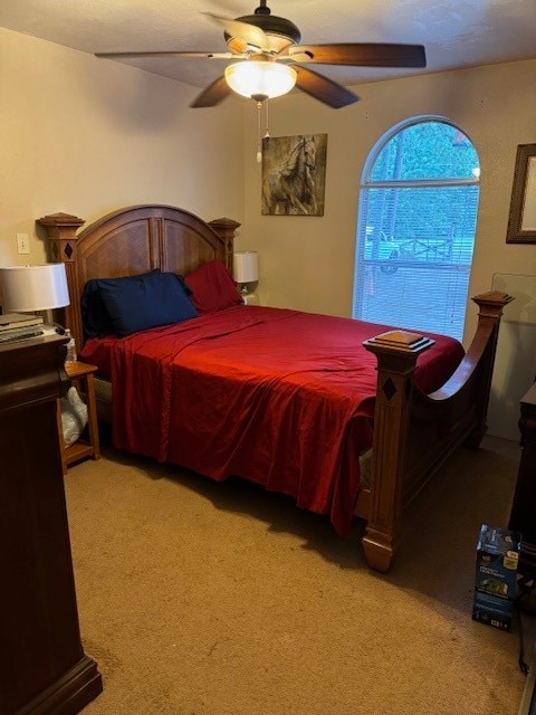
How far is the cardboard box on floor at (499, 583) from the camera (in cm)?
180.7
